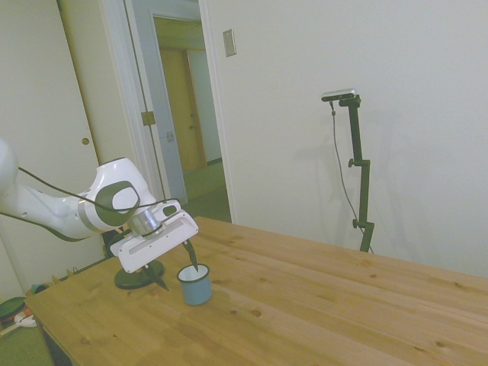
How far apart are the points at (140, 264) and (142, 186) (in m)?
0.192
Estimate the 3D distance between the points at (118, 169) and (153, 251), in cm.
21.5
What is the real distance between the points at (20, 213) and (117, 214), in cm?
16.4
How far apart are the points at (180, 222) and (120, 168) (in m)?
0.194
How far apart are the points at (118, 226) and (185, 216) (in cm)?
17.3
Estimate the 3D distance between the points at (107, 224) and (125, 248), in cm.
13.4
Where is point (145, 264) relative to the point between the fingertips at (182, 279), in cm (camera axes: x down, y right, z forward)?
-5.4, -8.0, -5.2
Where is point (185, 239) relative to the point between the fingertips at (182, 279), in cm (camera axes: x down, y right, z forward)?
-10.7, 1.2, -2.0
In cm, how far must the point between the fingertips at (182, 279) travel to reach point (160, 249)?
11.0
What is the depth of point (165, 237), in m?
0.735
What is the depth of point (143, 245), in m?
0.719
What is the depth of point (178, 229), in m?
0.744
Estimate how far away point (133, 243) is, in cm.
70.6
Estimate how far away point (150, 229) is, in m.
0.693
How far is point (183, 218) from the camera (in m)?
0.743
